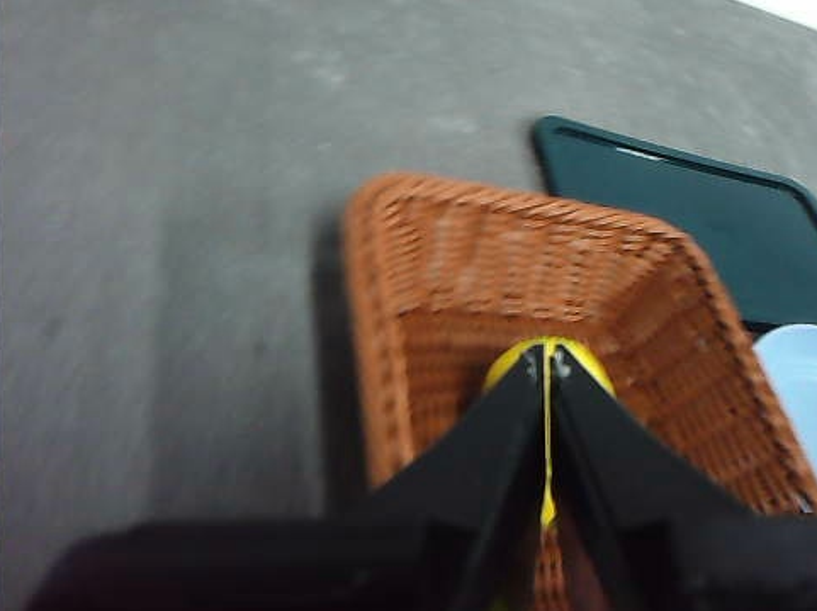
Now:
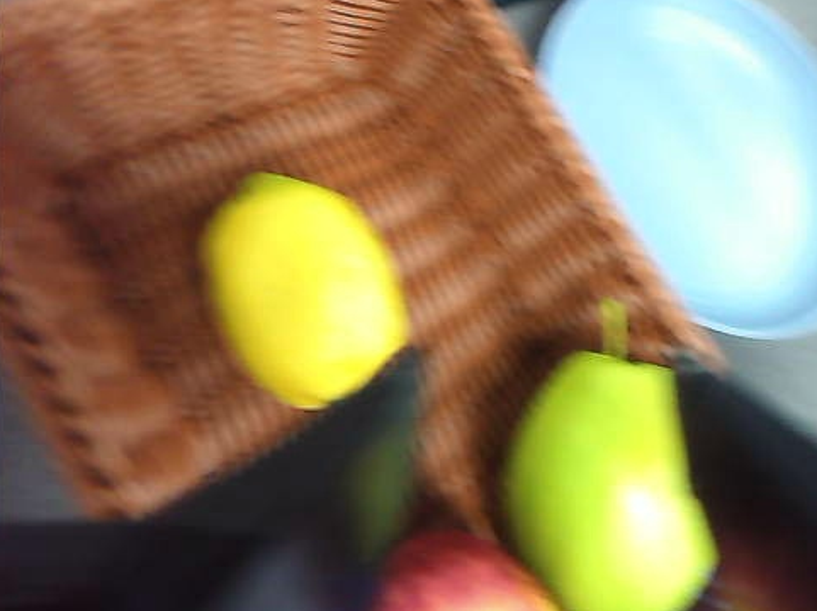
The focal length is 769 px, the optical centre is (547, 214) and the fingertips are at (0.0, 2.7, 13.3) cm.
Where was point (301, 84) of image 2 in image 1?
[563, 314]
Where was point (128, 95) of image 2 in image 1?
[460, 271]
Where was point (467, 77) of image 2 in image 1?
[693, 334]
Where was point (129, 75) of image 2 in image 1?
[469, 257]
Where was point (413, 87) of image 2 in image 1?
[642, 339]
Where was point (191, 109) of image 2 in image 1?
[492, 301]
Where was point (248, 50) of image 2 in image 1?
[545, 273]
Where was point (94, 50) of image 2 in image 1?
[461, 228]
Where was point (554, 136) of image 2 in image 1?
[761, 388]
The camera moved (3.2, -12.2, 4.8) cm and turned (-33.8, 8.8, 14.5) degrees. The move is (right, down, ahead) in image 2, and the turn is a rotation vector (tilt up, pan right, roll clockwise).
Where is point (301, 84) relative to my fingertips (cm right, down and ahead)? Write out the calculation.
In image 1: (563, 314)
Lens distortion: small
Corrected for the turn = (563, 314) rotated by (33.8, -8.8, -14.5) degrees = (401, -156)
Parallax in y = -156 - 84 = -240 px
Pixels from centre = -156 - 214 = -370 px
Depth = (focal length * move down - pixels from centre * move ahead) / parallax = (769 * (-12.2) - (-370) * 4.8) / (-240) = (-9381.8 - (-1776)) / (-240) = -7605.8 / (-240) = 31.7 cm
Right of the camera = (x - centre x) * depth / focal length = (301 - 547) * 31.7 / 769 = -10.1 cm
Down from the camera = (y - centre y) * depth / focal length = (84 - 214) * 31.7 / 769 = -5.4 cm
Offset = (right, down, depth) - fingertips = (-10.1, -5.4, 31.7) - (0.0, 2.7, 13.3) = (-10.1, -8.1, 18.4) cm
If I closed now, would that point be between the fingertips? no
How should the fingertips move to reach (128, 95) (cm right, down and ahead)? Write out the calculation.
In image 1: (460, 271)
Lens distortion: small
Corrected for the turn = (460, 271) rotated by (33.8, -8.8, -14.5) degrees = (269, -180)
Parallax in y = -180 - 95 = -275 px
Pixels from centre = -180 - 214 = -394 px
Depth = (focal length * move down - pixels from centre * move ahead) / parallax = (769 * (-12.2) - (-394) * 4.8) / (-275) = (-9381.8 - (-1891.2)) / (-275) = -7490.6 / (-275) = 27.2 cm
Right of the camera = (x - centre x) * depth / focal length = (128 - 547) * 27.2 / 769 = -14.8 cm
Down from the camera = (y - centre y) * depth / focal length = (95 - 214) * 27.2 / 769 = -4.2 cm
Offset = (right, down, depth) - fingertips = (-14.8, -4.2, 27.2) - (0.0, 2.7, 13.3) = (-14.8, -6.9, 13.9) cm
If I closed now, would that point be between the fingertips? no
